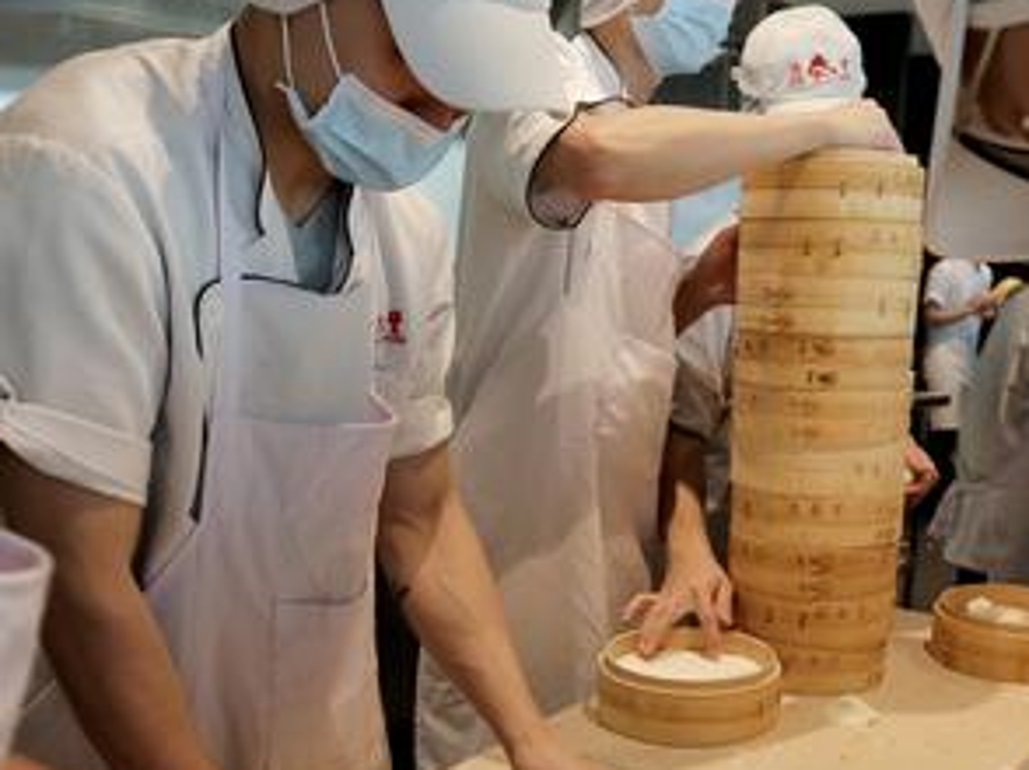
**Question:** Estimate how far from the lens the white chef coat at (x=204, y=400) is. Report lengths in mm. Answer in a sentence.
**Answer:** From where the picture was taken, the white chef coat at (x=204, y=400) is about 1143 mm away.

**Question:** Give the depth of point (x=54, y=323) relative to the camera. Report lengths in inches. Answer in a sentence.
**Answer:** In this image, the depth of point (x=54, y=323) is roughly 40.3 in.

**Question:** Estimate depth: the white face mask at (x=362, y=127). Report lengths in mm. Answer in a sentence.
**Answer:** Measured from the camera, the white face mask at (x=362, y=127) is 1156 mm away.

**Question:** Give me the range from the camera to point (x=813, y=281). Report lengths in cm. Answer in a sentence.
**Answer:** The estimated depth of point (x=813, y=281) from the camera is 144.2 cm.

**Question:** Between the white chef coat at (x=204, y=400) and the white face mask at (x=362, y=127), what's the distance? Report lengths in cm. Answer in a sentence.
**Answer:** Taking depth into account, the white chef coat at (x=204, y=400) and the white face mask at (x=362, y=127) are 24.1 cm apart.

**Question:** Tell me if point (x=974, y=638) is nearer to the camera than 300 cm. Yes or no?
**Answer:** Yes

